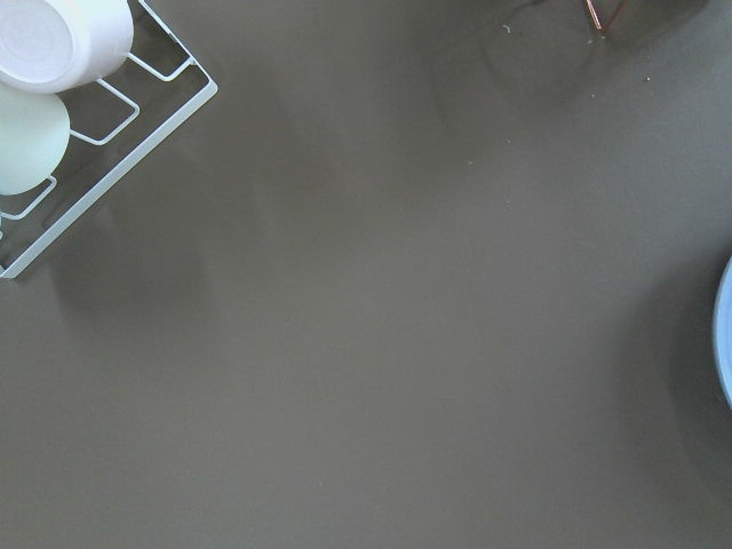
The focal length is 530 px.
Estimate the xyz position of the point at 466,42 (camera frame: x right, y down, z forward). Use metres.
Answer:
(0.075, -0.177, 0.400)

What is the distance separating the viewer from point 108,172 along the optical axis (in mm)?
423

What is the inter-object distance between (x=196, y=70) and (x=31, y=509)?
366mm

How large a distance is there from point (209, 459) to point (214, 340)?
0.290 ft

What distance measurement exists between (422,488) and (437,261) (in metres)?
0.164

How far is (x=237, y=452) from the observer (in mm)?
396

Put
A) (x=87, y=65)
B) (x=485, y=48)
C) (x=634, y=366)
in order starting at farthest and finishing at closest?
(x=485, y=48) > (x=634, y=366) > (x=87, y=65)

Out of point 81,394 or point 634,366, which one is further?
point 81,394

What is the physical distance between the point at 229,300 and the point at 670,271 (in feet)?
1.050

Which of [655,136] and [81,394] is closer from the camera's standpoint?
[655,136]

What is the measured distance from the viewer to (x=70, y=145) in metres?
0.427

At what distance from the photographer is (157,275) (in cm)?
41.3

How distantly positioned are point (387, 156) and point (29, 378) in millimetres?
330

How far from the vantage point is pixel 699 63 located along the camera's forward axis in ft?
1.249

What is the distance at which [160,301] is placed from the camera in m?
0.411

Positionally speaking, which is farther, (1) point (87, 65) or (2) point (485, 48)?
(2) point (485, 48)

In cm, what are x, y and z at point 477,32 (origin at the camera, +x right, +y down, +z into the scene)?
(8.3, -18.4, 39.9)

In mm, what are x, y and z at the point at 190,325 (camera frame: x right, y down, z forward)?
(-135, 37, 407)

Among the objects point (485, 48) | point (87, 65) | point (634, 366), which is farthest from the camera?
point (485, 48)

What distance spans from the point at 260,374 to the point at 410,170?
0.189 metres

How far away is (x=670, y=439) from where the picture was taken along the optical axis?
0.364 metres

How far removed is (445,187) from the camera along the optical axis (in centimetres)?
39.4

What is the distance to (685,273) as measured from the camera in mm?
371
